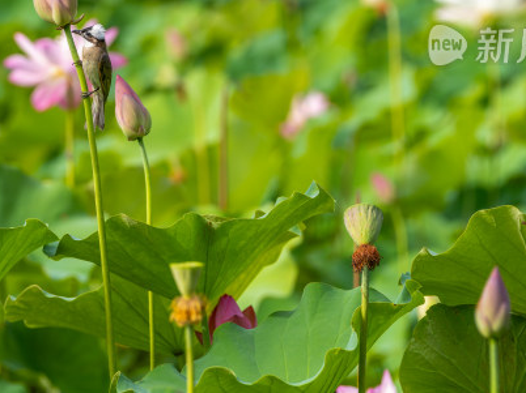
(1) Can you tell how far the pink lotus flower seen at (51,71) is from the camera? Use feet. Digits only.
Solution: 10.7
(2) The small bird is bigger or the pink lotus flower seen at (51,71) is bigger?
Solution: pink lotus flower
